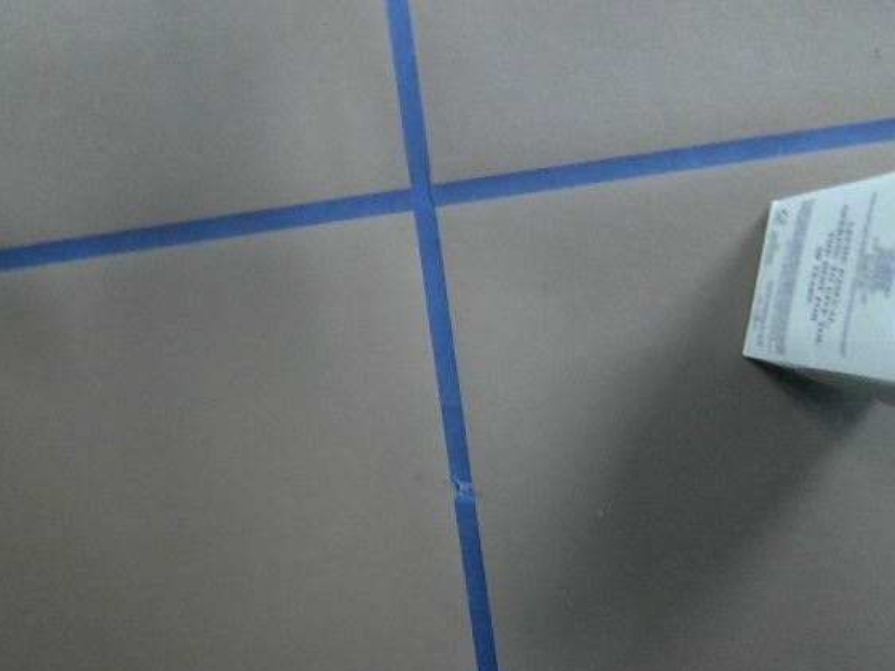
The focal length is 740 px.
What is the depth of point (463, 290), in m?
0.331
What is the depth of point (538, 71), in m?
0.319
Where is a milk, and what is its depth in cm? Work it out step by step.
Pixel: (830, 289)
Edge pixels: (818, 189), (818, 378)
Size in pixels = 378 - 189 = 189 px
Physical size ≈ 7.4 cm
Distance = focal length × physical size / size in pixels = 740 × 7.4 / 189 = 29.0 cm
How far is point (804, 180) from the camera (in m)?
0.326
